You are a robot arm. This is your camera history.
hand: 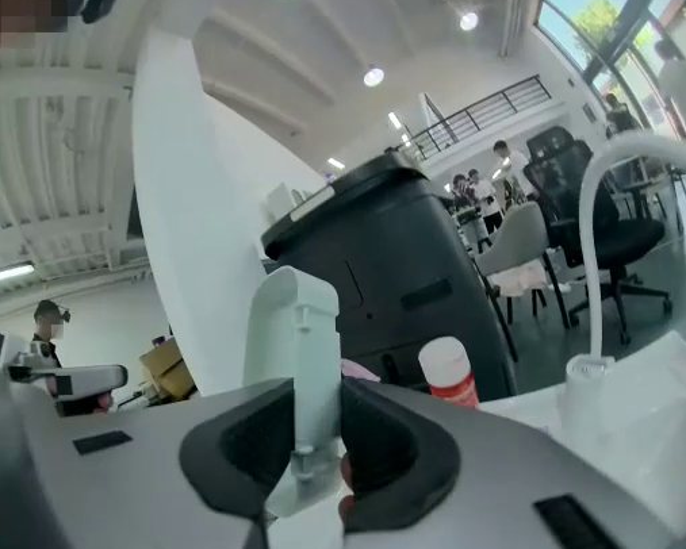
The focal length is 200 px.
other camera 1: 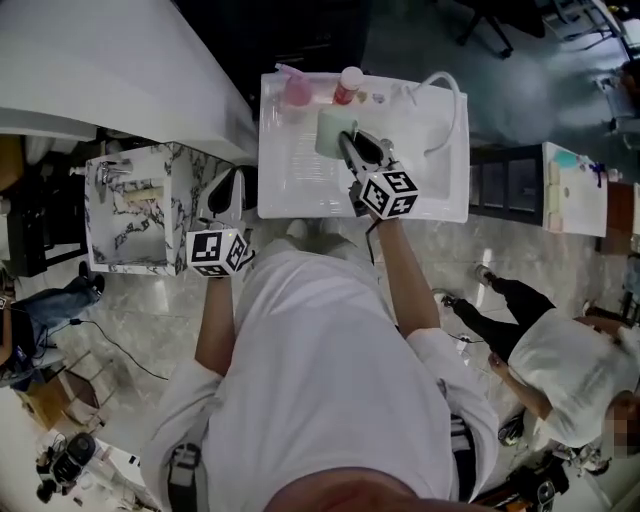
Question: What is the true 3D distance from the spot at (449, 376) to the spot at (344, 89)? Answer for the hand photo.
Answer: 6.424 m

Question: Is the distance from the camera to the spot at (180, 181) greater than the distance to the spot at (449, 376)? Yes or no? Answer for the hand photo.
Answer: yes

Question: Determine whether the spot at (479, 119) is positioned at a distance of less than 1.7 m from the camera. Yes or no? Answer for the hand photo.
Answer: no

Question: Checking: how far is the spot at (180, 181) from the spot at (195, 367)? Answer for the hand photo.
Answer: 0.495 m

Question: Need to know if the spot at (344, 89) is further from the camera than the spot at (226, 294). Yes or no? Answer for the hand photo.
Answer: yes

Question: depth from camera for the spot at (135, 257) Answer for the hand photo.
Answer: 2.218 m

